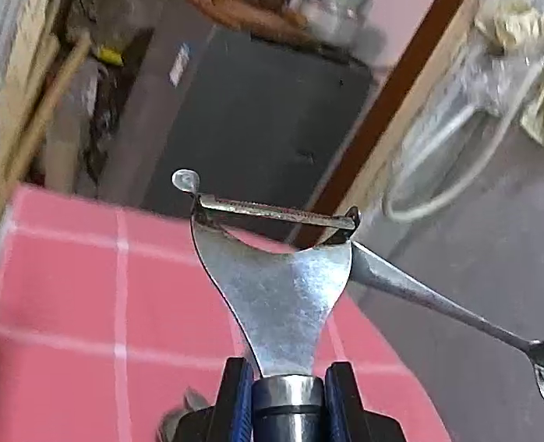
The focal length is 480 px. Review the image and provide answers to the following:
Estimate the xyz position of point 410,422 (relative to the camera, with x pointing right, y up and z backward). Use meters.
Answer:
(0.125, -0.182, -0.397)

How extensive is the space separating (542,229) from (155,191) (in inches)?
36.47

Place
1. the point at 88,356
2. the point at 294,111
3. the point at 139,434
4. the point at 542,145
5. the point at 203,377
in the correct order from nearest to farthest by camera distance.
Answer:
the point at 139,434 → the point at 88,356 → the point at 203,377 → the point at 542,145 → the point at 294,111

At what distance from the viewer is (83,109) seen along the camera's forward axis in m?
1.55

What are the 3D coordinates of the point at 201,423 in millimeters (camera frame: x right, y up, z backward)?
(-15, -43, -96)

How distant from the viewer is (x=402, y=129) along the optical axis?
3.043ft

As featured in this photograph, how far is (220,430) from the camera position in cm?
8.8

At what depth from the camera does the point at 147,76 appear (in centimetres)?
140.1

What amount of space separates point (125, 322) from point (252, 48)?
89.1 centimetres

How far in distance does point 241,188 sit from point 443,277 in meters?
0.63

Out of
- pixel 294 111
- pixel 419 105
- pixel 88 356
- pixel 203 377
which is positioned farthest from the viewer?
pixel 294 111

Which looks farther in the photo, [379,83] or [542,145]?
[379,83]

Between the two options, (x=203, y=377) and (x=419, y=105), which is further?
(x=419, y=105)

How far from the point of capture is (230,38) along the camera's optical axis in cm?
106.6

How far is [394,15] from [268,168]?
0.60 m

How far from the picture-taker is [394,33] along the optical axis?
1301mm

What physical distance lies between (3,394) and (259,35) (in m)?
1.02

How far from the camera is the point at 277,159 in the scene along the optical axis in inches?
52.38

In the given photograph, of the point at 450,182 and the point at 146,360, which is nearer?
the point at 146,360

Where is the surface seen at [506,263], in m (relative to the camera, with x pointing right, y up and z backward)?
(0.425, -0.073, -0.800)

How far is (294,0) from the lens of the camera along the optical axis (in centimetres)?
132.7

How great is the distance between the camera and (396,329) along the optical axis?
100.3 centimetres

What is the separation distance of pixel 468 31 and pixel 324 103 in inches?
20.36
